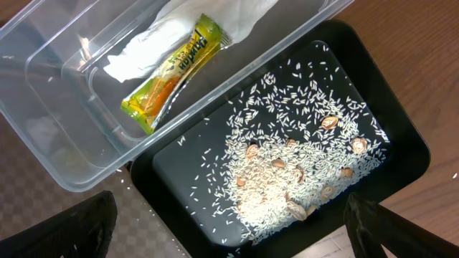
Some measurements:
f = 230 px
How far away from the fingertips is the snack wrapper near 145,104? Around 189 millimetres.
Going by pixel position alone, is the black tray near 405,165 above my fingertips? Yes.
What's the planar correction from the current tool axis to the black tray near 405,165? 200 millimetres right / 75 millimetres down.
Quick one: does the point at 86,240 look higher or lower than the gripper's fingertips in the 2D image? Lower.
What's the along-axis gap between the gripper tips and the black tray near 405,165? Around 148 millimetres.
